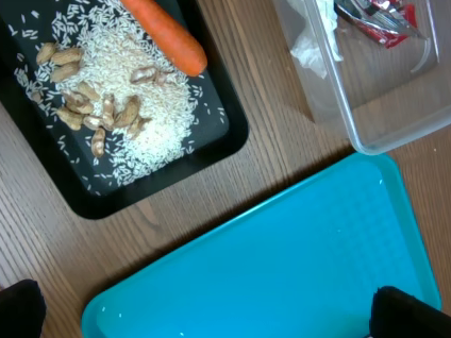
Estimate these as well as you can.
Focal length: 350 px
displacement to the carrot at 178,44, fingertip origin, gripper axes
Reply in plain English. Estimate: 2.8 cm to the left, 4.4 cm up and 26.0 cm forward.
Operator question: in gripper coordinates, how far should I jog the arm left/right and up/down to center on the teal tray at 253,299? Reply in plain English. To line the gripper up with the teal tray at 253,299 in its own frame, it should move 5.6 cm to the right and 25.4 cm down.
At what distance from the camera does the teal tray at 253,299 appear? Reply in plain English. 43.1 cm or so.
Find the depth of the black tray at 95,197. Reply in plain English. Roughly 35.9 cm.
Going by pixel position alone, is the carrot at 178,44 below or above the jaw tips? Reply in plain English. The carrot at 178,44 appears above the jaw tips in the frame.
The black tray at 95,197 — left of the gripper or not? Yes.
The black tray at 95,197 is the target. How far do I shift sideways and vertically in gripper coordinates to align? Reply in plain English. To line the gripper up with the black tray at 95,197 in its own frame, it should move 11.8 cm to the left and 10.4 cm down.
